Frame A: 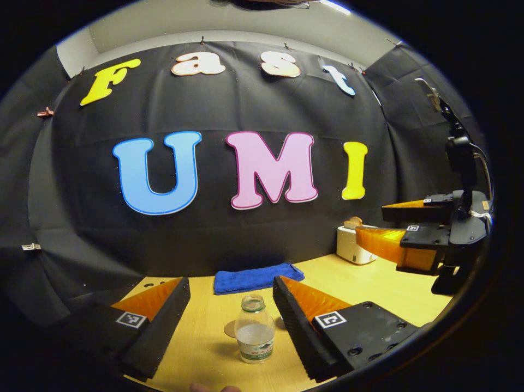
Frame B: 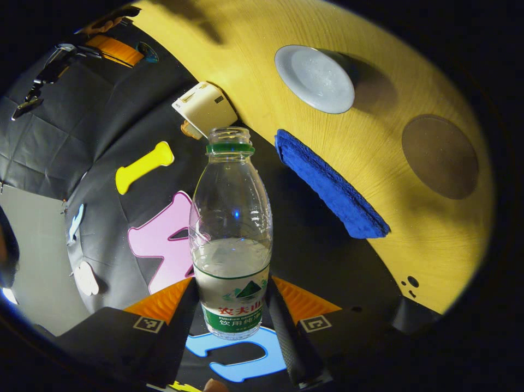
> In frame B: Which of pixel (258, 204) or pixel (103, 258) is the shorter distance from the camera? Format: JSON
{"result": "pixel (258, 204)"}
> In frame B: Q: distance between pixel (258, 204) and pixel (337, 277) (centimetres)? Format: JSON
{"result_cm": 39.9}
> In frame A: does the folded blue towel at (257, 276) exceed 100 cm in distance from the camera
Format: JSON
{"result": false}
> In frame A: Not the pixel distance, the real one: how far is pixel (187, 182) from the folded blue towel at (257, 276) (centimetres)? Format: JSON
{"result_cm": 48.4}
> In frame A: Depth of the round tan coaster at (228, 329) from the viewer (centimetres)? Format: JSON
{"result_cm": 32.8}
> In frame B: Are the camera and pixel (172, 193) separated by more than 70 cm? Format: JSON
{"result": false}
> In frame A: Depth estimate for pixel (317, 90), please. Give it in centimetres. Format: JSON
{"result_cm": 69.3}
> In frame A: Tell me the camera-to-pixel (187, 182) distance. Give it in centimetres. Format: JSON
{"result_cm": 52.8}
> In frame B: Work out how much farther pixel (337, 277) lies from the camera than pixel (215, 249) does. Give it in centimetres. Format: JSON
{"result_cm": 27.0}
